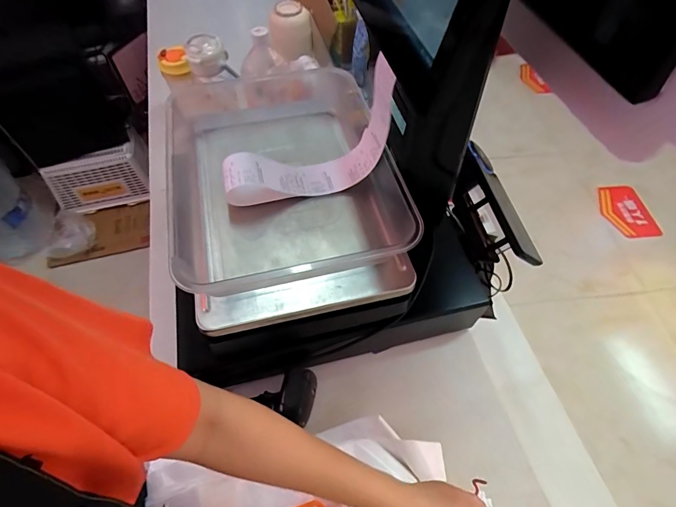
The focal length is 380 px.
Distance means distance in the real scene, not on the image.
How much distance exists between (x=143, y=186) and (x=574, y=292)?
1745mm

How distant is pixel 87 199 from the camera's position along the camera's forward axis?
5.214ft

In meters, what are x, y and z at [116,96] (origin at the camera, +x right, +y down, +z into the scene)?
(-0.836, -0.593, 1.443)

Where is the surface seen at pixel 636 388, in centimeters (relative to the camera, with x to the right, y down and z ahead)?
(95.6, 43.3, 122.4)

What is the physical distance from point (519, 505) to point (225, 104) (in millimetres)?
778

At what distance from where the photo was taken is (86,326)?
9.90 inches

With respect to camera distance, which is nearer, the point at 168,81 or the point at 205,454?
the point at 205,454

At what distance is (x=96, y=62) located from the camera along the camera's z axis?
1.472 m

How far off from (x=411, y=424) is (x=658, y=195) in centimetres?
159.0

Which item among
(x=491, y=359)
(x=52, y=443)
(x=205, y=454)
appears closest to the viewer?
(x=52, y=443)

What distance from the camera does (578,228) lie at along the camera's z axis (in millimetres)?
1520

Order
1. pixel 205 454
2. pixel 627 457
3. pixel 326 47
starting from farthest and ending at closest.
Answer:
pixel 627 457
pixel 326 47
pixel 205 454

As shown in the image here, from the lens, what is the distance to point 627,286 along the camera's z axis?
1.427m

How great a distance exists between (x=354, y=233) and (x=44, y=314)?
1.105 ft

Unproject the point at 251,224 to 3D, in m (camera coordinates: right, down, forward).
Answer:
(-0.111, -0.037, 0.490)

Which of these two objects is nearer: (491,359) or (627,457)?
(491,359)

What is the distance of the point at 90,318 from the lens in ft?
0.858

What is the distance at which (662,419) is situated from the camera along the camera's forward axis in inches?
46.37

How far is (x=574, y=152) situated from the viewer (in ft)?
5.400

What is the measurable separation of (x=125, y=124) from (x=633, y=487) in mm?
2134

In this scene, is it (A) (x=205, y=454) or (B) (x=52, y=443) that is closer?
(B) (x=52, y=443)

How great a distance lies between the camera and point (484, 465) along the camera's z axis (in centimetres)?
51.4

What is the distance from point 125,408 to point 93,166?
1.567m
